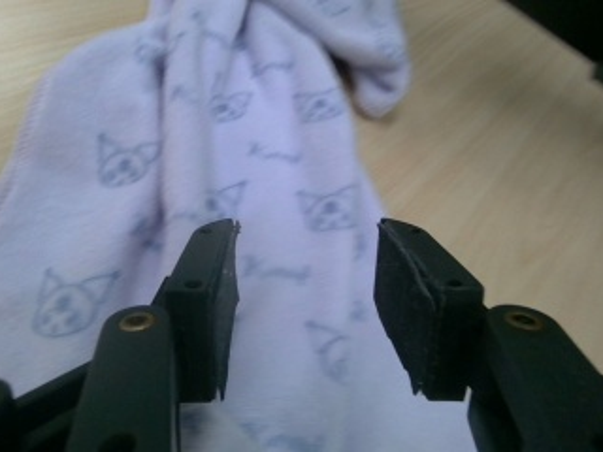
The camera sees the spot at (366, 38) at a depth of 24.0 centimeters.
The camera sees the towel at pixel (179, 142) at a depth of 16.4 centimeters.
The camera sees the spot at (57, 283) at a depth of 13.7 centimeters.
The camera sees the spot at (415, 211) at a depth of 22.6 centimeters.
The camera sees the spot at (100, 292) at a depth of 14.1 centimeters.
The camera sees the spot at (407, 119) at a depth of 27.2 centimeters.
